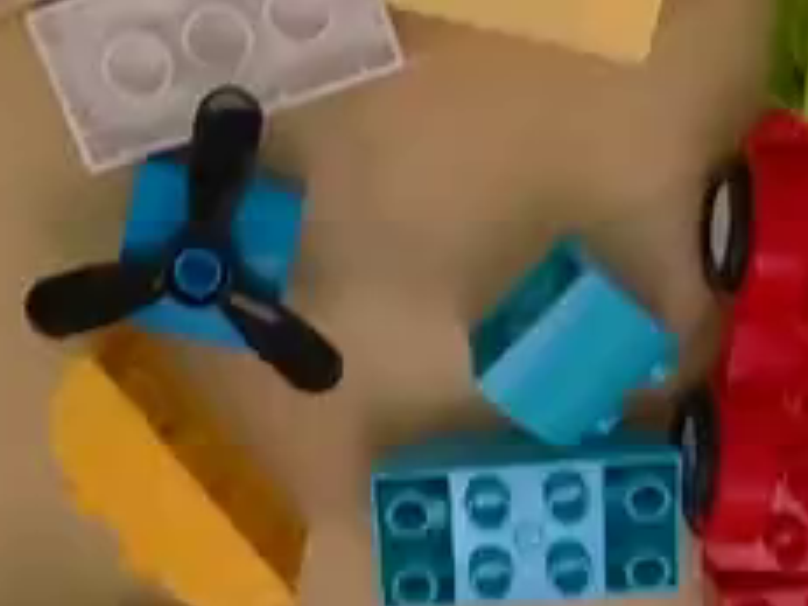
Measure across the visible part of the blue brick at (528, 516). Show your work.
Actual size ≈ 6.3 cm
Opposite edges: (372, 527), (679, 506)
Apparent size = sqrt((679 - 372)^2 + (527 - 506)^2) = 308 px
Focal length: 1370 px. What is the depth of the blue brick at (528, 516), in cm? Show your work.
Depth = focal length * actual size / apparent size = 1370 * 6.3 / 308 = 28.0 cm
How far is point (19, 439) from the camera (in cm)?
29.2
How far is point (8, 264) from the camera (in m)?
0.28
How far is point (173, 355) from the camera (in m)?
0.29
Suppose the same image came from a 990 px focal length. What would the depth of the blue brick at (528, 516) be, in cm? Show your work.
Depth = focal length * actual size / apparent size = 990 * 6.3 / 308 = 20.2 cm
